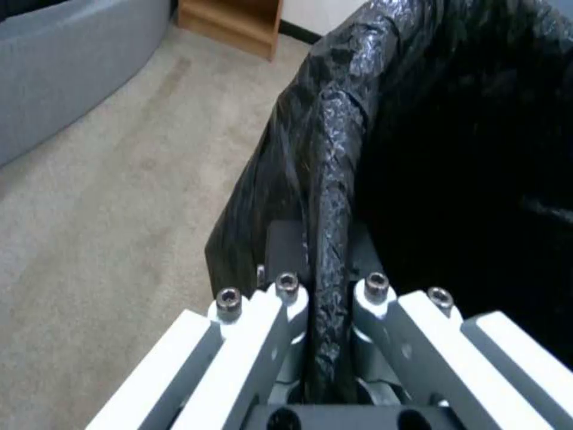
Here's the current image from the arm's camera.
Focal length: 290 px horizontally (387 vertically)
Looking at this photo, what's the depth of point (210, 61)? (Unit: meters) 1.082
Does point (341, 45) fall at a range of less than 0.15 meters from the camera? Yep
